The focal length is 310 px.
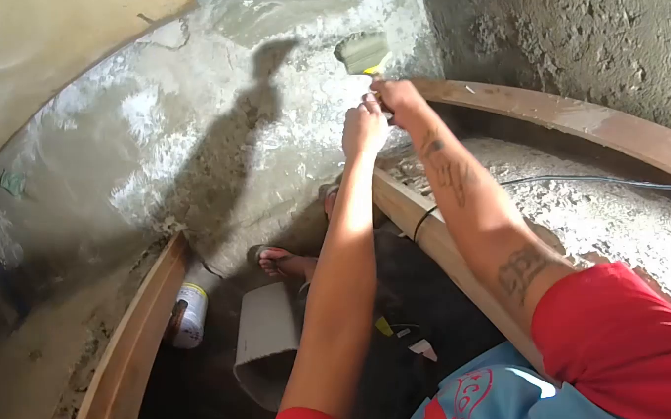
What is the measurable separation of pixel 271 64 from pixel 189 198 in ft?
1.735

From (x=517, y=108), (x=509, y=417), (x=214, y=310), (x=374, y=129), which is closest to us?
(x=509, y=417)

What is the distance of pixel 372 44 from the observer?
1.742 feet

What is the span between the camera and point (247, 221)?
102.4 centimetres

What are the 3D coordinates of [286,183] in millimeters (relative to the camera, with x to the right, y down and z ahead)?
(-169, -88, 1033)

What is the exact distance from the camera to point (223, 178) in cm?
98.0

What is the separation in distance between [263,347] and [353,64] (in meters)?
0.767

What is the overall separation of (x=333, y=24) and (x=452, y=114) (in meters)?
0.497

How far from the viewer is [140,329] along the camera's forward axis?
54.3cm

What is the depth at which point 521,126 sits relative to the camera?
712 mm

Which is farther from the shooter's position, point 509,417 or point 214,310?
point 214,310

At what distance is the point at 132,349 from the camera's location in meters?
0.480

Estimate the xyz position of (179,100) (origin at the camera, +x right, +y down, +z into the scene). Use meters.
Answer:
(-0.518, -0.368, 0.870)

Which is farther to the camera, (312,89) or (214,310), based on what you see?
(214,310)

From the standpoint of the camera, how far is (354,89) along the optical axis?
974 millimetres

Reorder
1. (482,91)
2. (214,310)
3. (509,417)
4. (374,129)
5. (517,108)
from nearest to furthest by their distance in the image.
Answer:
1. (509,417)
2. (374,129)
3. (517,108)
4. (482,91)
5. (214,310)

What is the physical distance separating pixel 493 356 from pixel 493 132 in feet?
2.211

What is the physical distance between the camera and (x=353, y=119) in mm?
472

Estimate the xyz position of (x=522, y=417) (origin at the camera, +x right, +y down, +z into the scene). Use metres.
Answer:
(0.137, 0.150, 0.151)

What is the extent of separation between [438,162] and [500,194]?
0.312ft

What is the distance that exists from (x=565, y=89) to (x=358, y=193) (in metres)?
0.568

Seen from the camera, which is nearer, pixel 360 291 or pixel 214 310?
pixel 360 291

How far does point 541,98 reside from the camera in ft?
1.580
